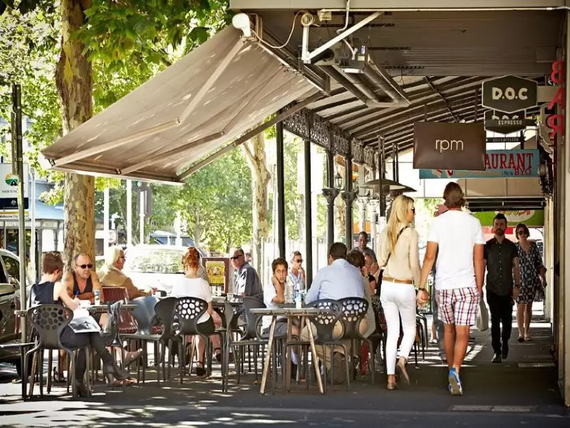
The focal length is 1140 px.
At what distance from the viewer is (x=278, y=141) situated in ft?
55.5

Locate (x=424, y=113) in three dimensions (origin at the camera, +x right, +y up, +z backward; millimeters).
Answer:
(2912, 2108, -23938)

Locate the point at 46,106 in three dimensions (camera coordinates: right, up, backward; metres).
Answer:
(-5.08, 2.29, -24.41)

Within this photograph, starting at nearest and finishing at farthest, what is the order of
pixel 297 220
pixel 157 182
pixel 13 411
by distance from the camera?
1. pixel 13 411
2. pixel 157 182
3. pixel 297 220

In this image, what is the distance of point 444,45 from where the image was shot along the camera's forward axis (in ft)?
44.0

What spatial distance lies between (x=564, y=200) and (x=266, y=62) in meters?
3.68

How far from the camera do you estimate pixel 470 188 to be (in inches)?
1203

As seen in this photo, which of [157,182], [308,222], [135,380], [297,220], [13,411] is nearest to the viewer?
[13,411]

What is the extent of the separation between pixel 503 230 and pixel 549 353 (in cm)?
225

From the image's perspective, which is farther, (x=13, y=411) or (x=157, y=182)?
(x=157, y=182)

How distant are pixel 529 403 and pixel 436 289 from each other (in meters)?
1.43

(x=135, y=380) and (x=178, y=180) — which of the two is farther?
(x=178, y=180)

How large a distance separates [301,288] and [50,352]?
5512mm

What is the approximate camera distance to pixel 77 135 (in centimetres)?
1202

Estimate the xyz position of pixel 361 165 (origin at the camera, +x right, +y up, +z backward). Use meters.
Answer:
(1.97, 1.23, -29.38)

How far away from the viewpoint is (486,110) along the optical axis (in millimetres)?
25109

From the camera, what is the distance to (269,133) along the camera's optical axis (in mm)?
30094

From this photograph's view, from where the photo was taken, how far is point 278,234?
1748 centimetres

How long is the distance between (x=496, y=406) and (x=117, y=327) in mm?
4193

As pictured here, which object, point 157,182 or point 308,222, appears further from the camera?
point 308,222

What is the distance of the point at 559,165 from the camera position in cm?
1174

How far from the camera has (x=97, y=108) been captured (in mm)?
21031

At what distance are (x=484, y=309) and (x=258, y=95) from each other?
3.55 m
